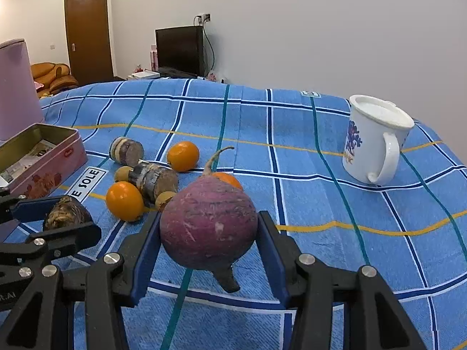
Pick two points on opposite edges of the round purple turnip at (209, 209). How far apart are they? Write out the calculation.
Actual span ≈ 4.2 cm
Endpoints: (179, 192), (255, 236)
Span in the image = √((255 - 179)² + (236 - 192)²) = 88 px
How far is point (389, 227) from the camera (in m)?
0.171
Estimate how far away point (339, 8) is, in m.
0.816
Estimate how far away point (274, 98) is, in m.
0.352
